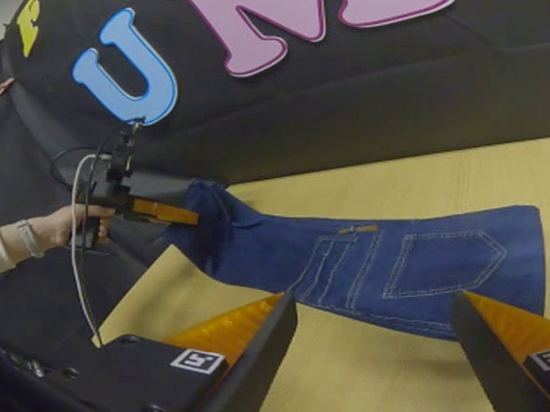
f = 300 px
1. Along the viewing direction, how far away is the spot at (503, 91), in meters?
0.298
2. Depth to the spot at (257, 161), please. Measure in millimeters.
657
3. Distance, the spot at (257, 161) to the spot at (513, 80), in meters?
0.538
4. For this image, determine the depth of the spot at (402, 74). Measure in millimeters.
356
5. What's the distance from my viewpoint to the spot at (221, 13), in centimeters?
33.8
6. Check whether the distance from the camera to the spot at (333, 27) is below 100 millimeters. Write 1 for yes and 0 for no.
0
